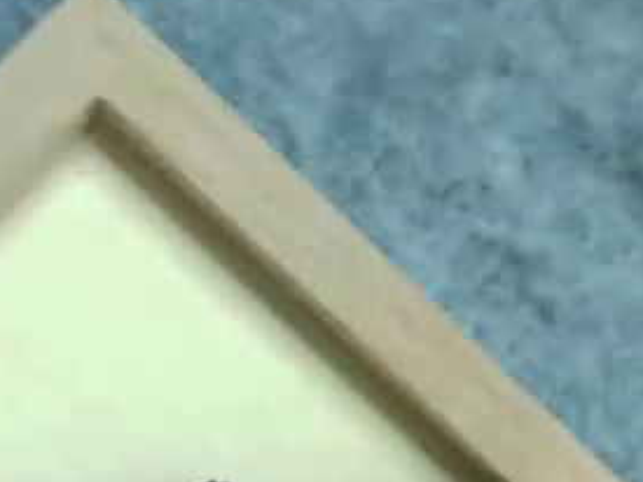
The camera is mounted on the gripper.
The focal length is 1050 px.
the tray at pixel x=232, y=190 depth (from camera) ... 11.7cm
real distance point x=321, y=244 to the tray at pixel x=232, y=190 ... 1.2cm
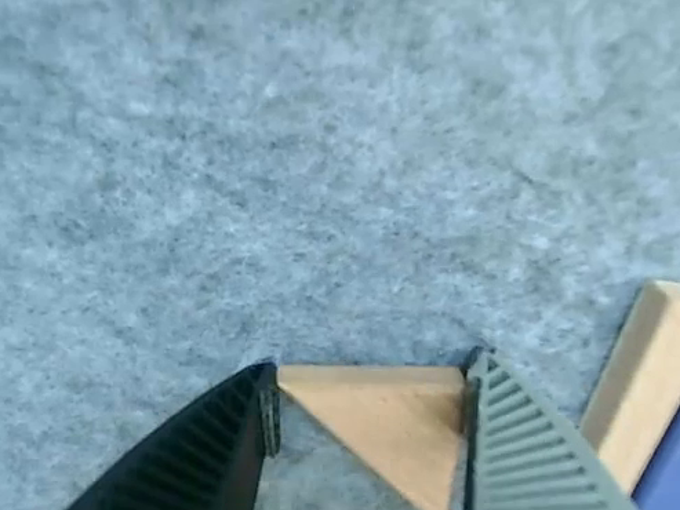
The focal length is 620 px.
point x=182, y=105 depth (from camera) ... 10.2cm
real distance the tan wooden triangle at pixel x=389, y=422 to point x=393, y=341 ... 1.6cm
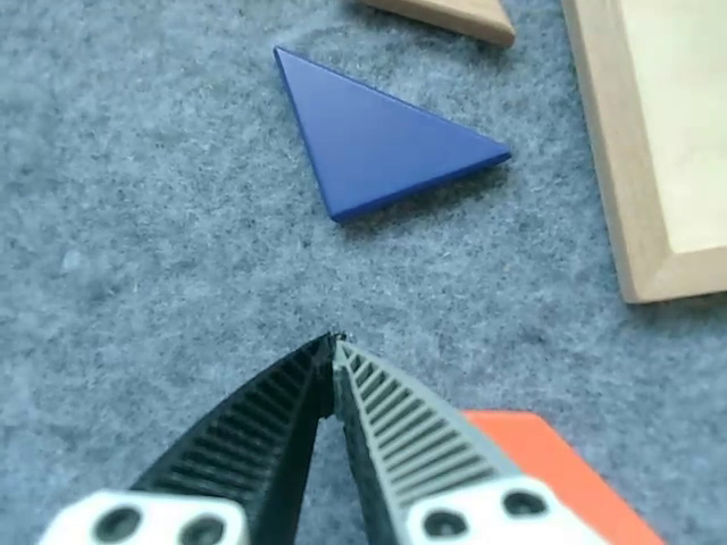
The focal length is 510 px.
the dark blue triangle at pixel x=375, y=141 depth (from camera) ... 12.5cm
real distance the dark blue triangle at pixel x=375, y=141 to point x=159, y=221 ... 6.3cm
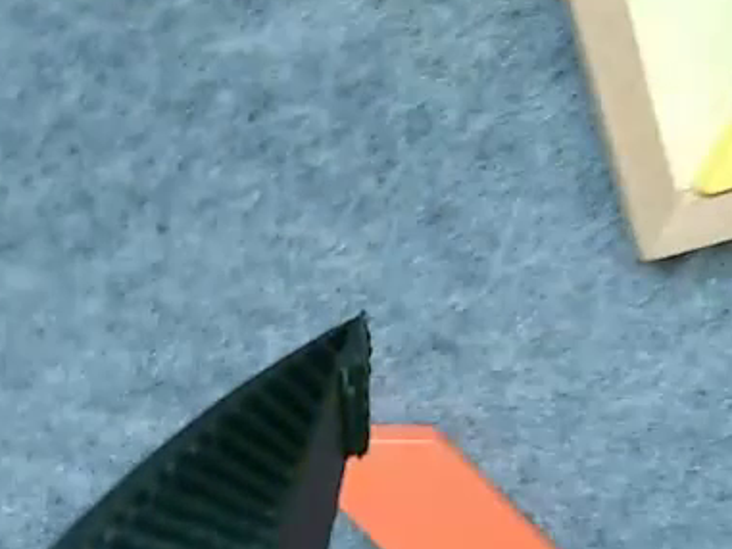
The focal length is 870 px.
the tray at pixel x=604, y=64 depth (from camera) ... 15.7cm
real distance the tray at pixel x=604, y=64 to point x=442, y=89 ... 3.1cm
